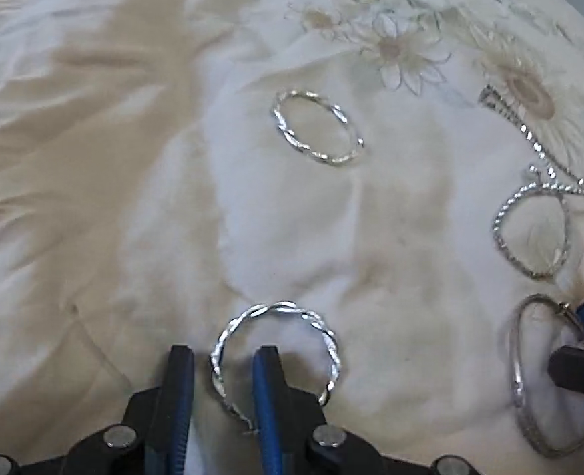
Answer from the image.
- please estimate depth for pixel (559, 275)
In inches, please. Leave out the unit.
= 6.3
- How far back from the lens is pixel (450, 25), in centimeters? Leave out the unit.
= 25.0
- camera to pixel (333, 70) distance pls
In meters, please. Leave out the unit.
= 0.185
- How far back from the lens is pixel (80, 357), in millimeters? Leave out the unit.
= 96
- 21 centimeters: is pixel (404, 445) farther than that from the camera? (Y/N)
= N.
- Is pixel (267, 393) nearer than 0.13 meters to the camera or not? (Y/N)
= Y.
